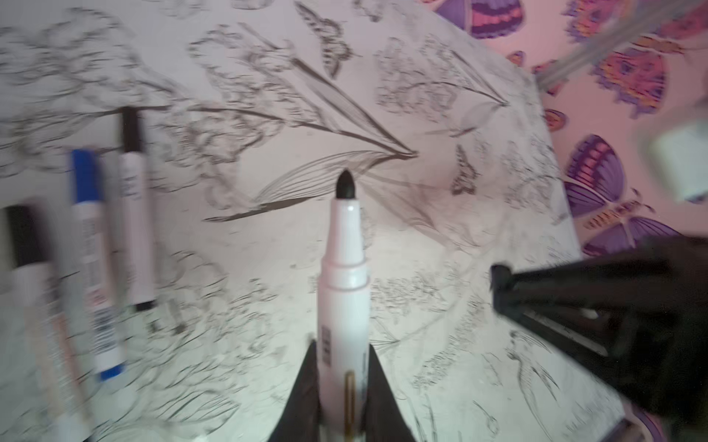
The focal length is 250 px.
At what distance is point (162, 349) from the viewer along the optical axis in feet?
0.562

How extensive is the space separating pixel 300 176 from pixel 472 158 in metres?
0.307

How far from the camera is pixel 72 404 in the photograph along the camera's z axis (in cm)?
14.6

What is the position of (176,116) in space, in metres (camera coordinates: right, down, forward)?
(-0.136, -0.077, 0.207)

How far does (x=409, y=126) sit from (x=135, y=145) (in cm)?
30.5

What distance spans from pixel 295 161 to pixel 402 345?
0.213 m

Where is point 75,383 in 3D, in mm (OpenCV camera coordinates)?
(-157, 94, 148)

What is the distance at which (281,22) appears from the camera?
280 millimetres

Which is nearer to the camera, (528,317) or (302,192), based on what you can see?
(528,317)

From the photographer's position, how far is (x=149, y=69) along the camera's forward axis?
8.07 inches

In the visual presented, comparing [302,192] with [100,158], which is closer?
[100,158]

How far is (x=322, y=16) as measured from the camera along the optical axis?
1.029 ft

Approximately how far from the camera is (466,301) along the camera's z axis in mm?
328

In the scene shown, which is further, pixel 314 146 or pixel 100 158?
pixel 314 146

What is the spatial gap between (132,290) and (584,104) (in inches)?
34.14

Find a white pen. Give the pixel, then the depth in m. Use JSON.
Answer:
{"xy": [343, 267], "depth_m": 0.060}

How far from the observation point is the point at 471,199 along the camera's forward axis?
0.383 m

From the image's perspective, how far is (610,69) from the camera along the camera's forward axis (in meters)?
0.539
